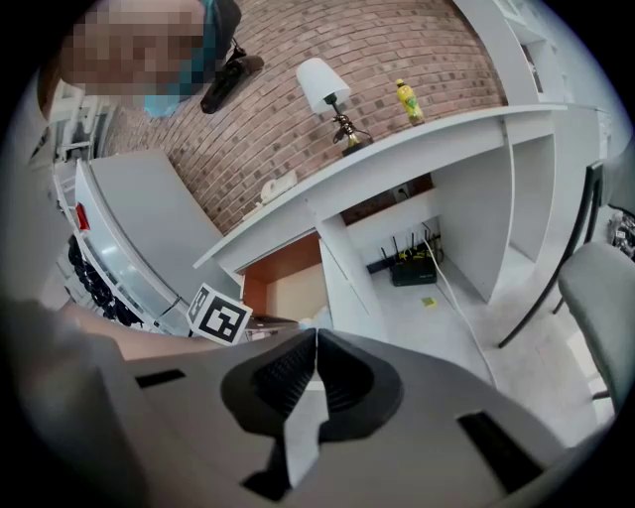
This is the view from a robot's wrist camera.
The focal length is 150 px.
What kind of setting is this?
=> It is an indoor room with a white desk against a brick-patterned wall.
Estimate how far from the lens the drawer at pixel (288, 277) is.
=> about 47.8 centimeters
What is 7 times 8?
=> 56
Of point (319, 231) and point (224, 144), which lies nearer to the camera?
=> point (319, 231)
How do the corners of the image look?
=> Dark, from the fisheye lens
From where this photo was taken, how far away is point (434, 181)?
=> about 57.4 centimeters
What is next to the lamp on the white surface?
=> A yellow bottle
